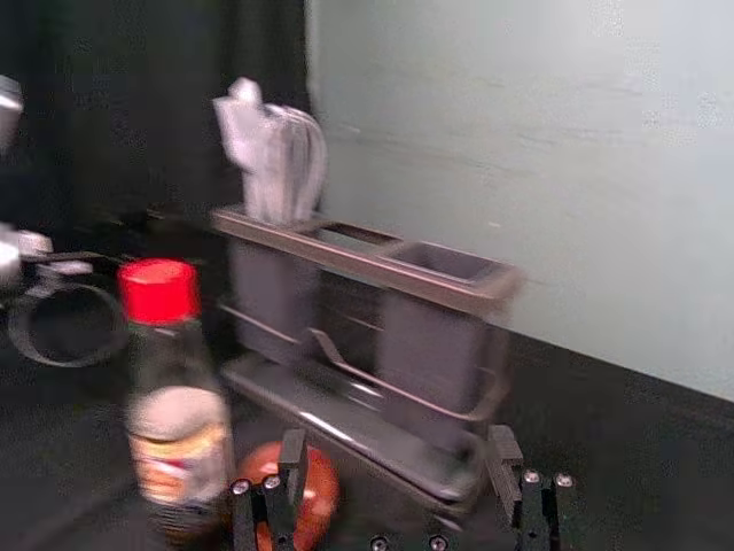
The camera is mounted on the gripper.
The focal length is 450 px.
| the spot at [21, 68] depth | 26 inches |
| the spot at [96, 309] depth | 20 inches |
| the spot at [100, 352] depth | 17 inches |
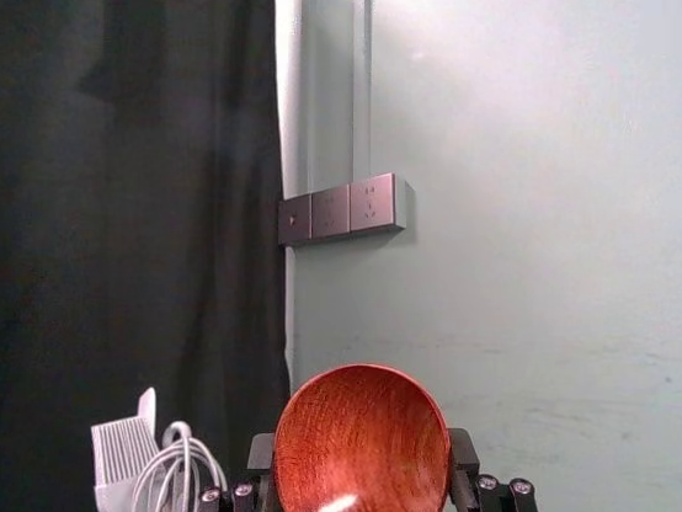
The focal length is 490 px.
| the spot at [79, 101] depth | 31 inches |
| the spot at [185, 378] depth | 33 inches |
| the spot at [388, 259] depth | 32 inches |
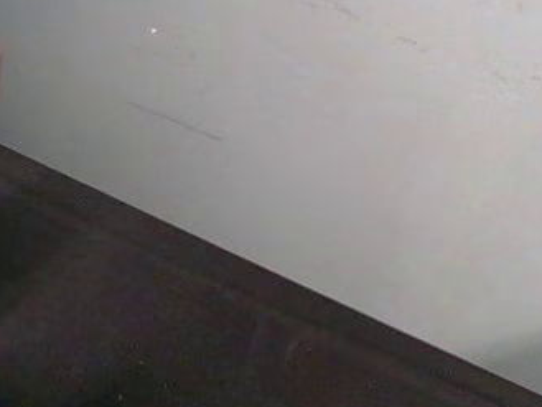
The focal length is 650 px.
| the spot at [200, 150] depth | 30 inches |
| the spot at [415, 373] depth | 15 inches |
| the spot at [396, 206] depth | 28 inches |
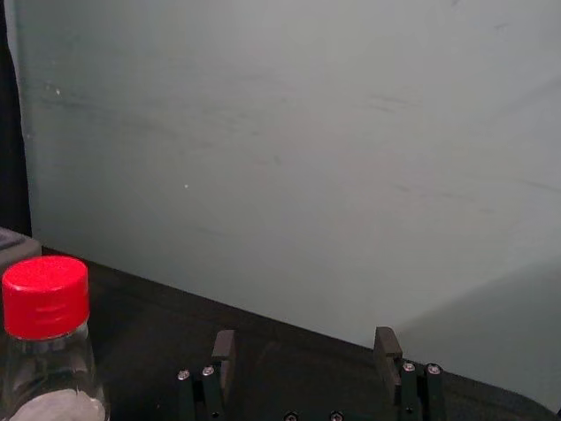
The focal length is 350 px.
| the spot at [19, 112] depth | 30 inches |
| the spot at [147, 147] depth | 29 inches |
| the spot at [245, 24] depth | 25 inches |
